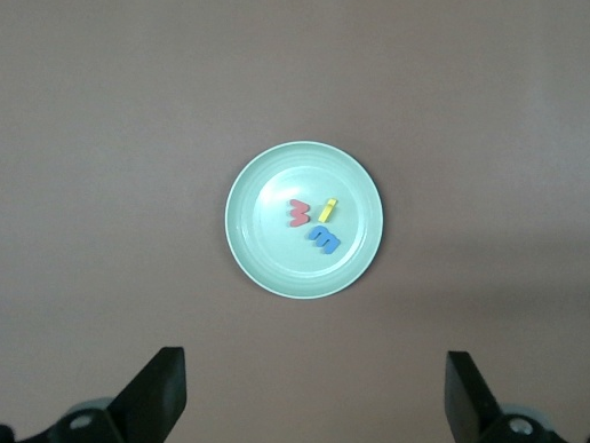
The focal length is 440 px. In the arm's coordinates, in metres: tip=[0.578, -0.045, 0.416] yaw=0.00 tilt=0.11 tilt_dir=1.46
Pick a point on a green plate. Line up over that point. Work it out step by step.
Green plate: at (299, 258)
Spot straight below the gripper: (333, 259)
Gap right in the picture ≈ -0.045 m
Gap up in the picture ≈ 0.002 m
Picture right, in the arm's axes = (cos(yaw), sin(yaw)) = (cos(0.00), sin(0.00)) = (1.000, 0.000)
Picture up, in the arm's axes = (-sin(yaw), cos(yaw)) = (0.000, 1.000)
Move = gap right × picture right + gap up × picture up = -0.045 × (1.000, 0.000) + 0.002 × (0.000, 1.000) = (-0.045, 0.002) m
Goal = tip + move = (0.578, -0.045) + (-0.045, 0.002) = (0.533, -0.043) m
Distance to move = √((-0.045)² + 0.002²) = 0.045 m
Lined up to begin with (within 0.02 m)? 0.045 ≥ 0.02, so no
